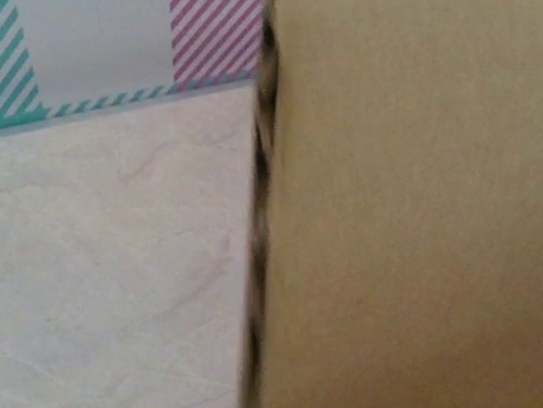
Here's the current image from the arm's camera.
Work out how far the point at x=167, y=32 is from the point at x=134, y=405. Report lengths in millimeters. Looks like 238 mm.
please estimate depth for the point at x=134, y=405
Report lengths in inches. I'd estimate 9.2 in.
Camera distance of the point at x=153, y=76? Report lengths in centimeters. 39.2 cm or so.
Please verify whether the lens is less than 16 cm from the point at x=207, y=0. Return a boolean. False
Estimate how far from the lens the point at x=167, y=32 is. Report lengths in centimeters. The depth is 37.6 cm.
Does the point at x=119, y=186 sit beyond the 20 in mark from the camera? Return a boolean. False
